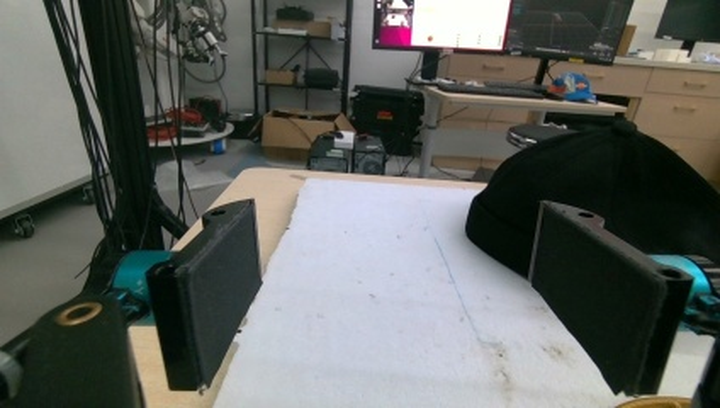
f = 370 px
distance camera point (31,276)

137.6cm.

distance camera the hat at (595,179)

27.3cm.

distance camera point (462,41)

168.3cm.

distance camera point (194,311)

6.8cm.

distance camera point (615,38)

171.8cm.

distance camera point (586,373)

20.2cm.

